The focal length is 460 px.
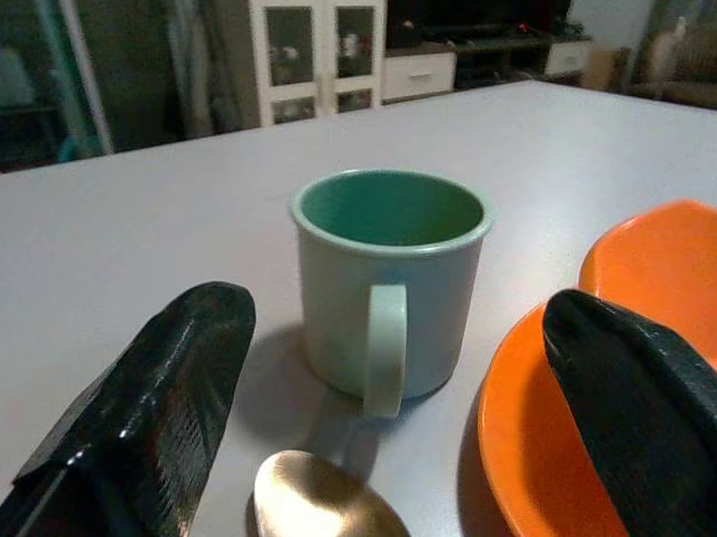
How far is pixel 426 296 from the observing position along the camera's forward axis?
0.546ft

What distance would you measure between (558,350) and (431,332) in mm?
82

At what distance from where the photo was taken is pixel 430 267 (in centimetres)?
16.0

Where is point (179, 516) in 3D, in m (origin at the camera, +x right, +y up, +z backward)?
(-0.027, -0.037, -0.070)

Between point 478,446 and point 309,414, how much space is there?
0.211ft

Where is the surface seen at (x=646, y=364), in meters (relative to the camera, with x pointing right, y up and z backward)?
(0.044, -0.015, -0.069)

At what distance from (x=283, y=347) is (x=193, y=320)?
0.14 metres

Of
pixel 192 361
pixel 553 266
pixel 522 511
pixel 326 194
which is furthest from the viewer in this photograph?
pixel 553 266

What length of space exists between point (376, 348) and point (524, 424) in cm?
7.0

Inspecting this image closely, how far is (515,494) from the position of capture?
0.479 feet

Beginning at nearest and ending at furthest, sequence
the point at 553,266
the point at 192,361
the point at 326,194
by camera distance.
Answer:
the point at 192,361 < the point at 326,194 < the point at 553,266

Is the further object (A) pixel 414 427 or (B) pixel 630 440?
(A) pixel 414 427

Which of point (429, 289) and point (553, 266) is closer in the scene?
point (429, 289)

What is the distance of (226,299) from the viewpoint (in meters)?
0.09

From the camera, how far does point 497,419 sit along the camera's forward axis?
16.9 cm

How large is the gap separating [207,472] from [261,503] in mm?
76

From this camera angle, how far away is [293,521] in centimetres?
14.0

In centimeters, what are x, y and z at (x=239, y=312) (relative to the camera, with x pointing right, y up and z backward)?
(-2.3, -0.8, -9.0)

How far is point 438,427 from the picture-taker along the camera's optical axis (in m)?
0.17

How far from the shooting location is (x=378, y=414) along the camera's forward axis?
0.490 ft

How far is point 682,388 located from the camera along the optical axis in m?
0.06

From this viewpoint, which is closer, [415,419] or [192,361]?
[192,361]
